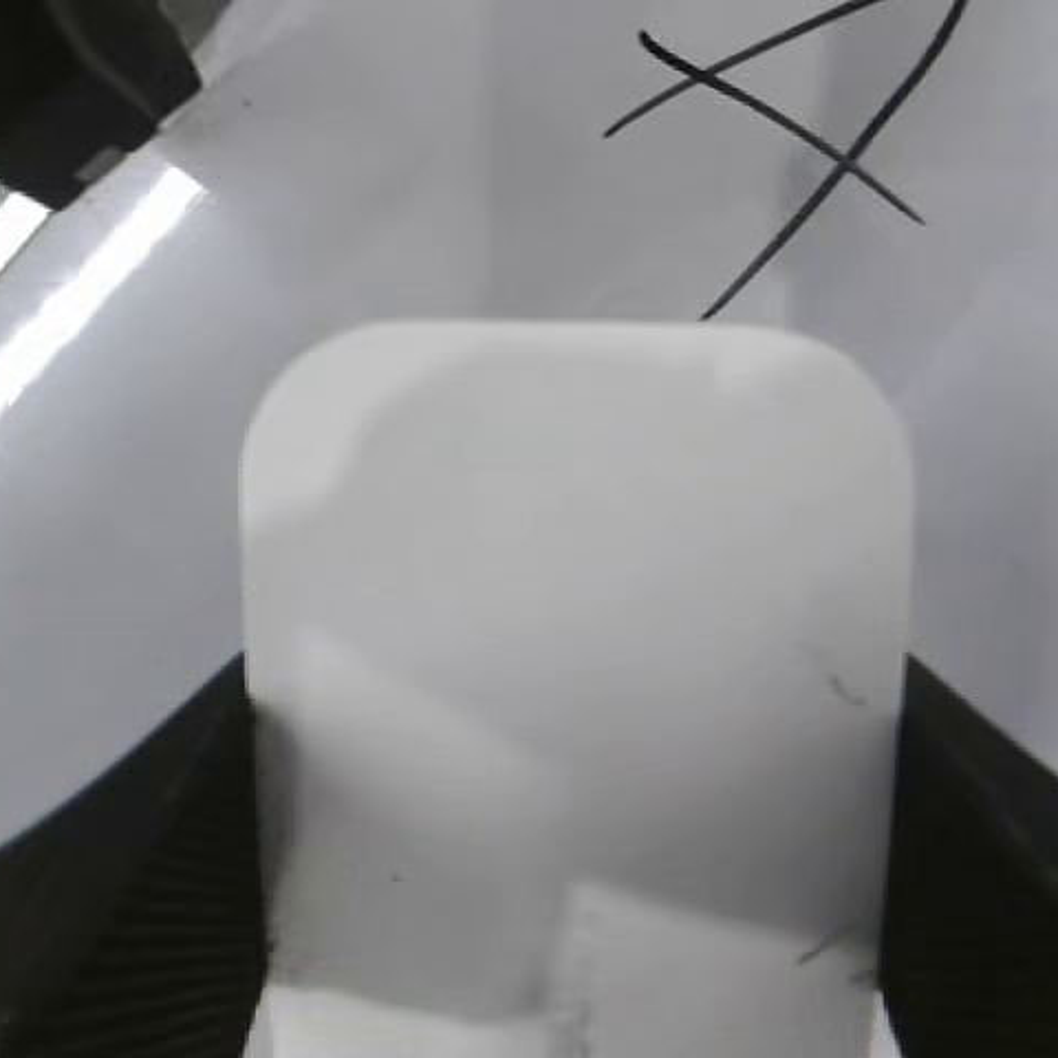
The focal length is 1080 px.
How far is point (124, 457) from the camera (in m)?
0.259
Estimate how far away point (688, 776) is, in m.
0.102
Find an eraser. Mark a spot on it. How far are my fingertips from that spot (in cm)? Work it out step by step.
Where the fingertips would meet: at (567, 715), depth: about 12.1 cm
Eraser: at (574, 616), depth: about 10.1 cm
Forward = object depth - fingertip depth = 10.1 - 12.1 = -2.0 cm
Right of the fingertips: about 0.1 cm
Down from the fingertips: about -1.4 cm
Total distance = sqrt(forward^2 + right^2 + down^2) = sqrt((-2.0)^2 + 0.1^2 + (-1.4)^2) = 2.4 cm
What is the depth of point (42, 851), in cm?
7.9
